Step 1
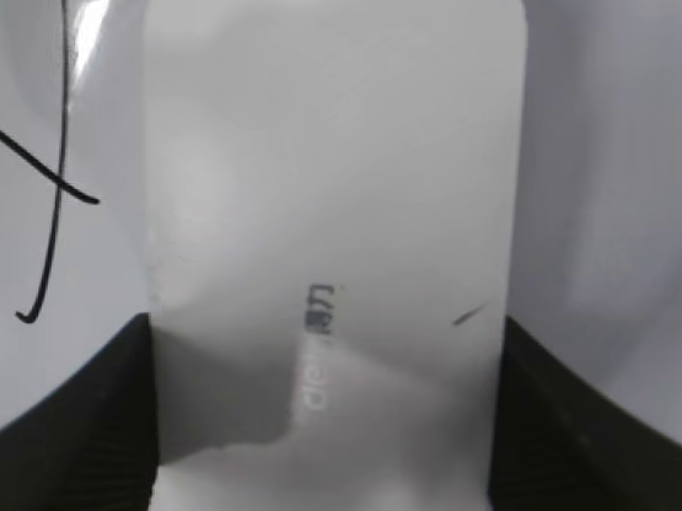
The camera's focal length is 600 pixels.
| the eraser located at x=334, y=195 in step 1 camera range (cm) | 9 |
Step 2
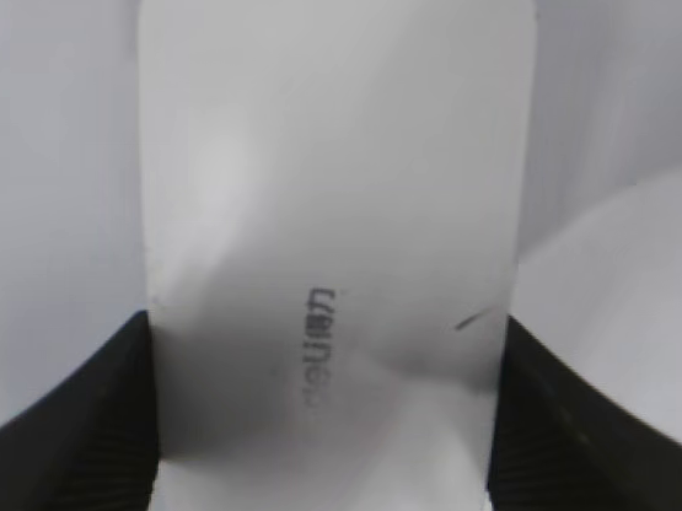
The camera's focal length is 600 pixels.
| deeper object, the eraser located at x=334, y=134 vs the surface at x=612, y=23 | surface at x=612, y=23 |
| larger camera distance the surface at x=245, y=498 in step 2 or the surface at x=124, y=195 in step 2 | surface at x=124, y=195 in step 2 |
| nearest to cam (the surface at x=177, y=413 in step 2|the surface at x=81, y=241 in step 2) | surface at x=177, y=413 in step 2 |
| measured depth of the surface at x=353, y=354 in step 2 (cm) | 10 |
